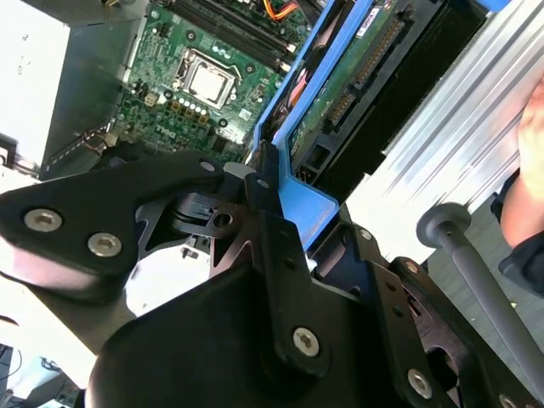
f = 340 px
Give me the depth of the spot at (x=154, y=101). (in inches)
~16.4 in
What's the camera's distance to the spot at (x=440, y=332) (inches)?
~3.9 in
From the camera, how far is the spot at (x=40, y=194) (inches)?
~2.8 in
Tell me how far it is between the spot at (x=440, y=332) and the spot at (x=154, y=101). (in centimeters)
~40.6 cm
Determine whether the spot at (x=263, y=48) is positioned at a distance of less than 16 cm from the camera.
nope
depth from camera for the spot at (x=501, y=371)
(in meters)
~0.088 m
